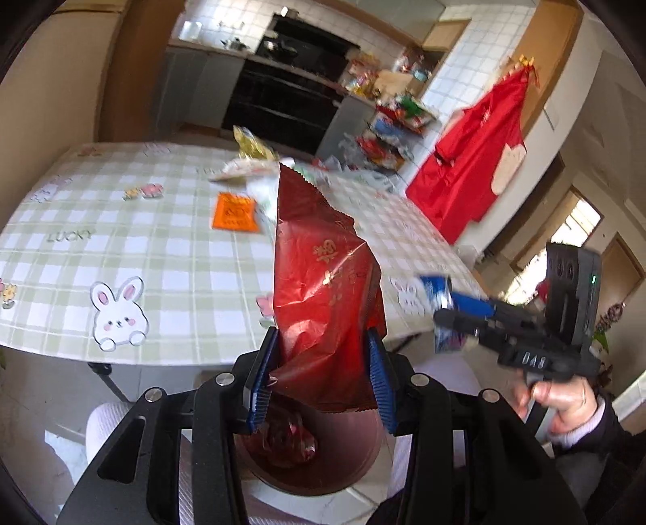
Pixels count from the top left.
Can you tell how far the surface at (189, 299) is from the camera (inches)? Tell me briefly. The distance from the camera to the surface at (189, 299) is 10.6 inches.
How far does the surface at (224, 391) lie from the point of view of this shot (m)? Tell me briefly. In camera coordinates, the surface at (224, 391) has a depth of 0.070 meters.
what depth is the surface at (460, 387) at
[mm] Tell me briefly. The z-distance from the camera to the surface at (460, 387) is 349 millimeters.
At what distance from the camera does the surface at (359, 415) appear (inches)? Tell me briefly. Measured from the camera, the surface at (359, 415) is 16.1 inches away.
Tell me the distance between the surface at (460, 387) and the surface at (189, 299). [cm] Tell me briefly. Between the surface at (460, 387) and the surface at (189, 299), the distance is 44.3 centimeters.
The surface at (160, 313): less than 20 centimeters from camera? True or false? false
